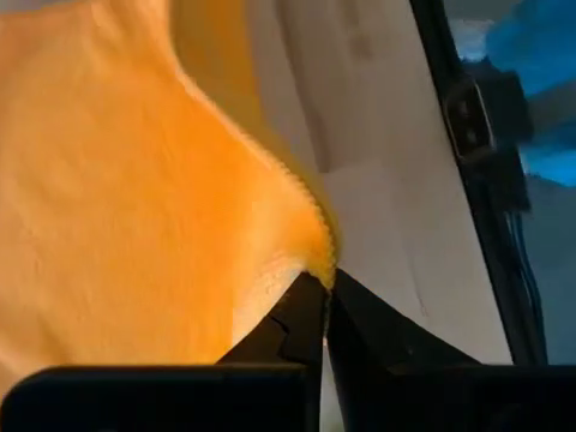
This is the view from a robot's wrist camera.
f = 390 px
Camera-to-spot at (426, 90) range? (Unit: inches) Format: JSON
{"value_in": 11}

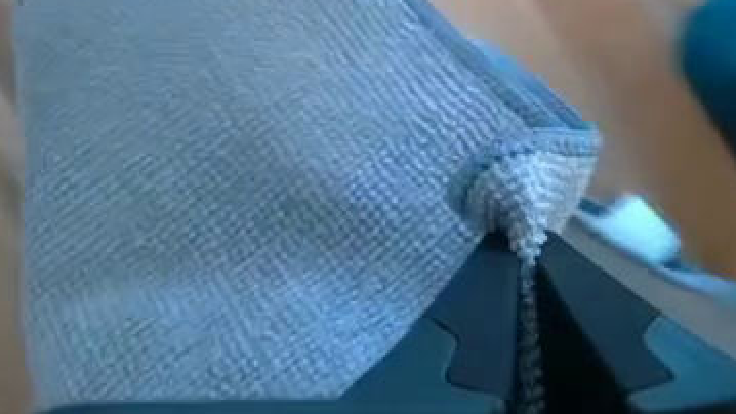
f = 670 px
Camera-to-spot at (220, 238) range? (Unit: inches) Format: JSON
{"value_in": 5}

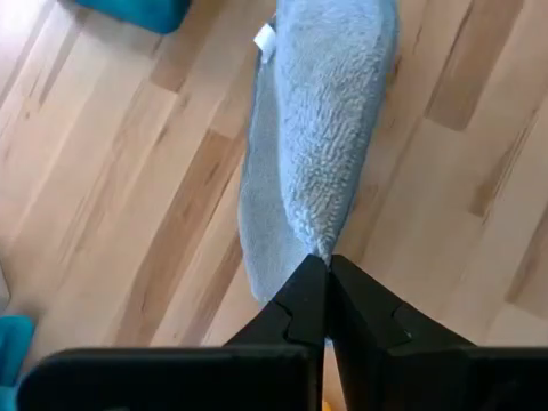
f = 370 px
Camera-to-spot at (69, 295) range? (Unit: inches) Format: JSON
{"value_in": 15}

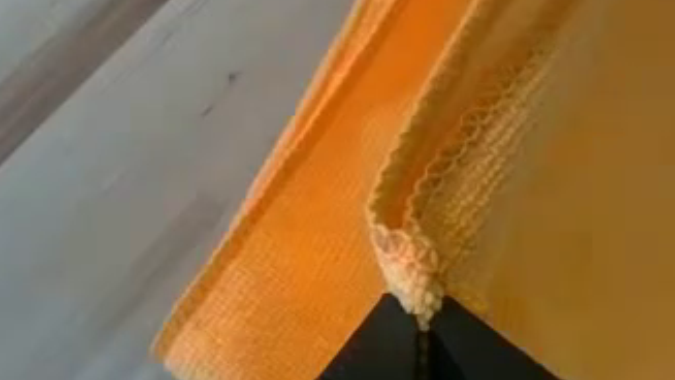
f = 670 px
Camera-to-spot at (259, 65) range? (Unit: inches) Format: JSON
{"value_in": 7}

